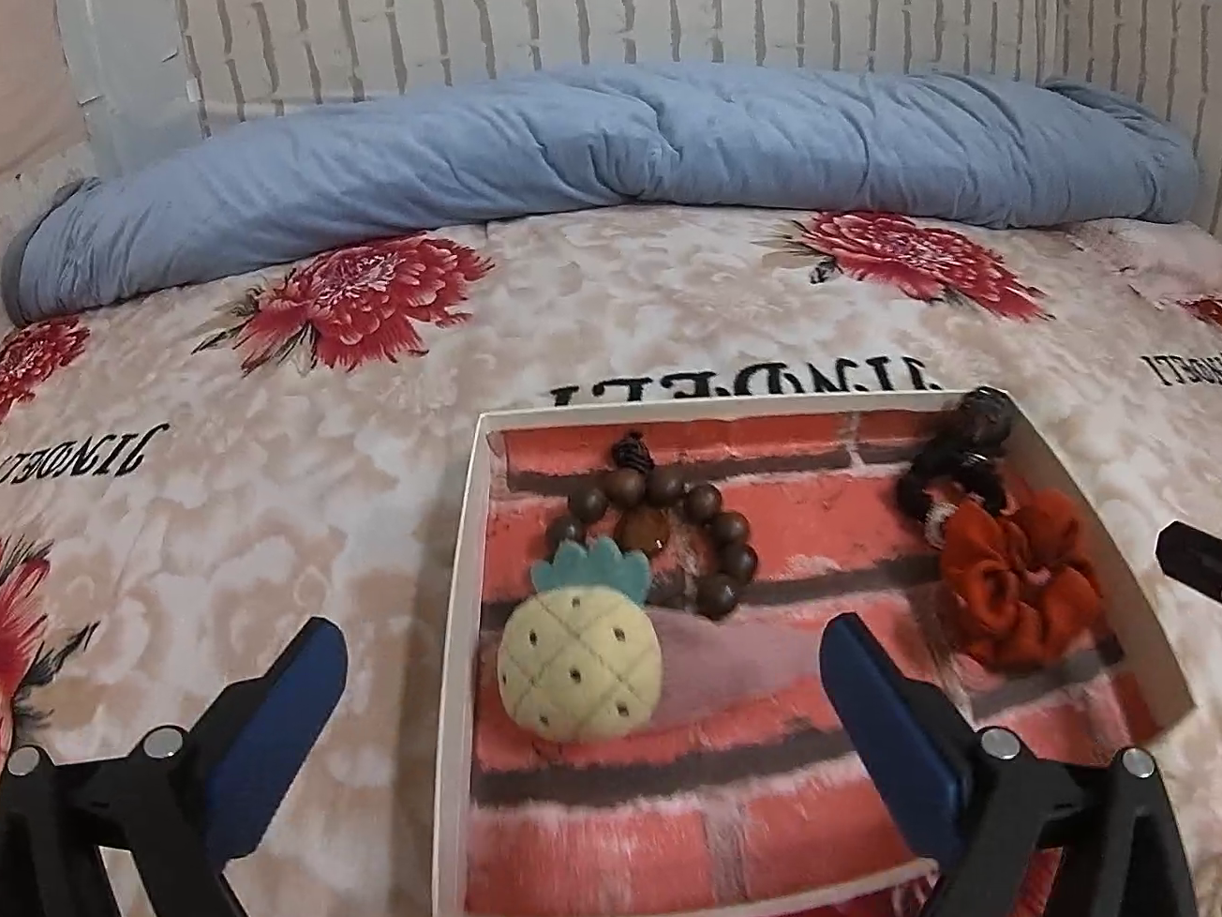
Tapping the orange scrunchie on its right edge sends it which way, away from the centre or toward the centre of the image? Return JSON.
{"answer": "toward the centre"}
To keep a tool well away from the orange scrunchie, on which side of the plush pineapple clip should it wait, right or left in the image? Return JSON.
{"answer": "left"}
